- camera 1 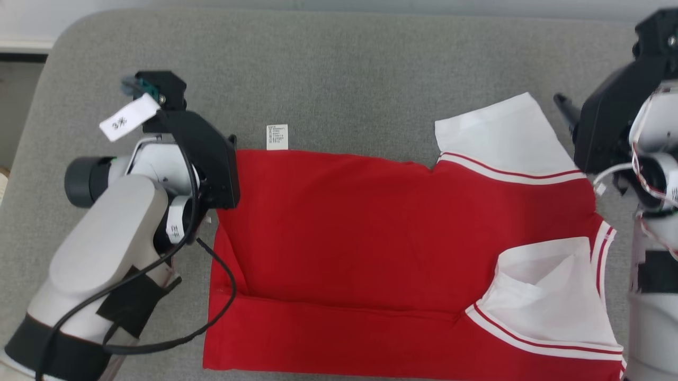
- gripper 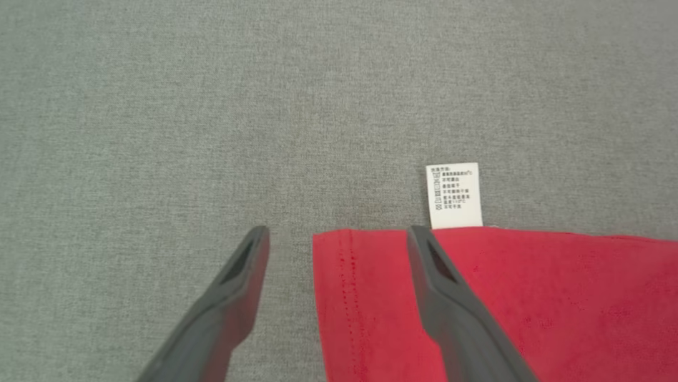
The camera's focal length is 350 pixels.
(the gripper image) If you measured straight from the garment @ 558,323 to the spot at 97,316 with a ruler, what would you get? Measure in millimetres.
211 mm
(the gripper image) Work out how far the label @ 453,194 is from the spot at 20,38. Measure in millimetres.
283 mm
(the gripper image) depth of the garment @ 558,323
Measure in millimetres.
150 mm
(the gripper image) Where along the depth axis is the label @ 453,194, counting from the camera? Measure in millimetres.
172 mm
